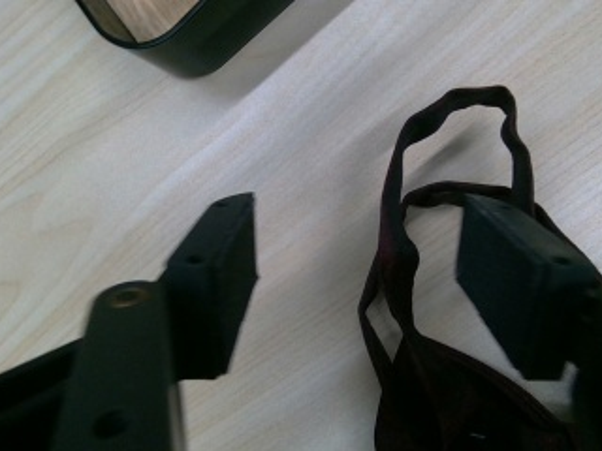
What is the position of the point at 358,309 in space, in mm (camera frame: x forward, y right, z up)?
(135, 19, -28)

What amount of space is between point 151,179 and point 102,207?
23mm

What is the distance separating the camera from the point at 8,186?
0.167 m

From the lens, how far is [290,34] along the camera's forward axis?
0.138 meters

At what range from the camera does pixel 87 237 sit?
6.25 inches

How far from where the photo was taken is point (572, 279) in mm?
68

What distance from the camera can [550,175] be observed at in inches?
4.76

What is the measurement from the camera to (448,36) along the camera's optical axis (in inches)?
4.99

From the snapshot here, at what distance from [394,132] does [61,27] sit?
5.20 inches

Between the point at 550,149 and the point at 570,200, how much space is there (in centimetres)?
1.7

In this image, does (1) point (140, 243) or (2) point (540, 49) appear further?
(1) point (140, 243)

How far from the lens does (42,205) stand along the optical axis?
6.42 inches

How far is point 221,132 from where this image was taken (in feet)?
0.476

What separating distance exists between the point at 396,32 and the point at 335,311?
9.4 centimetres

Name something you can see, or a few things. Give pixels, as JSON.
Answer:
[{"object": "strap", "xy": [394, 233]}, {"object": "bow tie", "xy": [458, 403]}]

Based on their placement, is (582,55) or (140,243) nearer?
(582,55)

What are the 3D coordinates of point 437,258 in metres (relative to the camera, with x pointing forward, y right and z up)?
(0.129, 0.044, -0.011)
